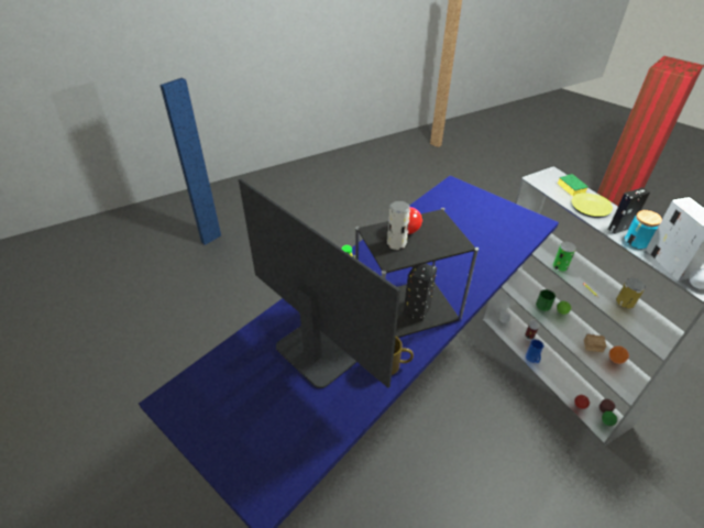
Depth of the monitor at (323, 295) from the viewer? Answer: 1.26 meters
Report the depth value at the surface at (410, 352). Answer: 1.39 meters
How far is the can at (398, 224) from where the picture was taken? Answer: 1.30 meters
How far into the scene is the box at (419, 290), counting from the camera? Answer: 1.48 meters
Is the surface at (286, 323) at a shallower depth than the surface at (407, 394)? Answer: Yes
